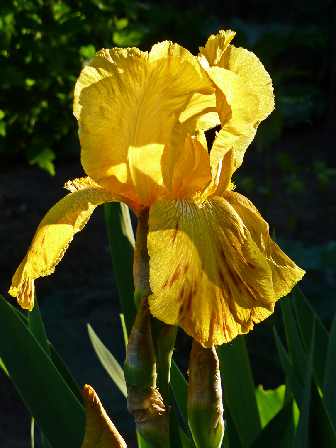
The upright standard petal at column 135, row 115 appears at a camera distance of 27 cm.
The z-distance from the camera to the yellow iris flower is 28 cm.
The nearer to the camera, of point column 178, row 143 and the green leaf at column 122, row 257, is point column 178, row 143.
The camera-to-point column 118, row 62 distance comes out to 26 cm.
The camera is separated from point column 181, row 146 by 27 cm.
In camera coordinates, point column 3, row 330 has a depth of 29 cm.
